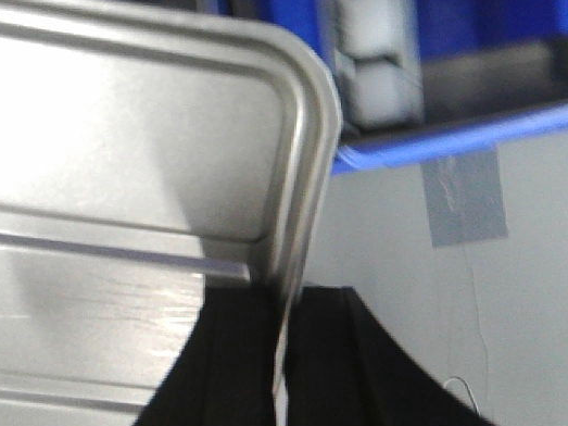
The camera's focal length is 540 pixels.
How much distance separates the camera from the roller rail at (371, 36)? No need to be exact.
I'd estimate 0.26 meters.
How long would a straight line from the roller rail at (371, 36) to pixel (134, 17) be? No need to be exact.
Roughly 0.18 meters.
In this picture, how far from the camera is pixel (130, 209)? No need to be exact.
Its depth is about 0.13 meters.
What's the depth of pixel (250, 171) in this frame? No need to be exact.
Looks like 0.12 meters.
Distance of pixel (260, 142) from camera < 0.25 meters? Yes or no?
Yes.
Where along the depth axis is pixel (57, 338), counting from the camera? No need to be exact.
Roughly 0.14 meters.
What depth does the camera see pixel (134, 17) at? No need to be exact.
Approximately 0.11 meters.
